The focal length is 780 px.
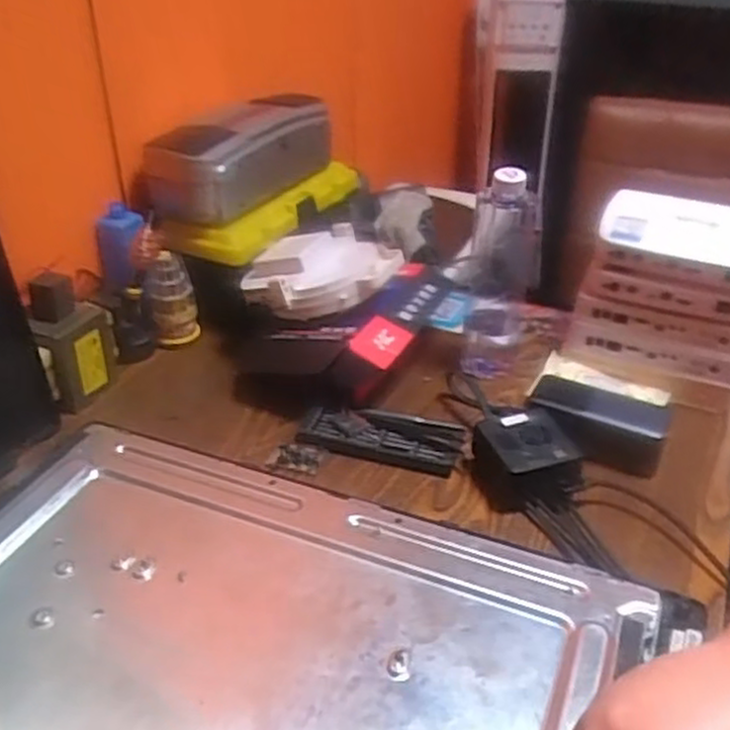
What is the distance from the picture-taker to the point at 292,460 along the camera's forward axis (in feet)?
2.335

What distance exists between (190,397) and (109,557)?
215mm

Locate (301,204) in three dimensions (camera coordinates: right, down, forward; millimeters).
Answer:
(-74, -187, 909)

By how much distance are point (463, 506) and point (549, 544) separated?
79 millimetres

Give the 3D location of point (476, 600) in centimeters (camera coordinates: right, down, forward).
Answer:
(8.1, 17.2, 56.8)

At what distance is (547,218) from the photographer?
1396mm

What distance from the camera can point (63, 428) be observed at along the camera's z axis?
727 mm

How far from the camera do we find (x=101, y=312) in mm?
755

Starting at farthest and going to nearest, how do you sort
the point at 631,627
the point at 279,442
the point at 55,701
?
the point at 279,442
the point at 631,627
the point at 55,701

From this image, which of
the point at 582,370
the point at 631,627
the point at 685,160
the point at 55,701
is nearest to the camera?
the point at 55,701

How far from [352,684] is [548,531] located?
22.7 centimetres

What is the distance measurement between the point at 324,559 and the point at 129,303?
35.9 centimetres

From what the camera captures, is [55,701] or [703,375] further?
[703,375]

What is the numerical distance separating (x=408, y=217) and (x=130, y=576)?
74.5cm

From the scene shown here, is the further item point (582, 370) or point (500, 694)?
point (582, 370)

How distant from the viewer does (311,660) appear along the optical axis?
0.527 m

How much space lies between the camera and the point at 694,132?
1285 mm

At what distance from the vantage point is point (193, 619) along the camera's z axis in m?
0.555

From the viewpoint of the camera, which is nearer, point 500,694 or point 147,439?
point 500,694

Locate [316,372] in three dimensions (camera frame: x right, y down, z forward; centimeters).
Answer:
(-4.6, 0.7, 73.6)

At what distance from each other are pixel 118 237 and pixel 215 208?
0.101 m

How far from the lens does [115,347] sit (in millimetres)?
785

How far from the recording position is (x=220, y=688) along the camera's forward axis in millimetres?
509
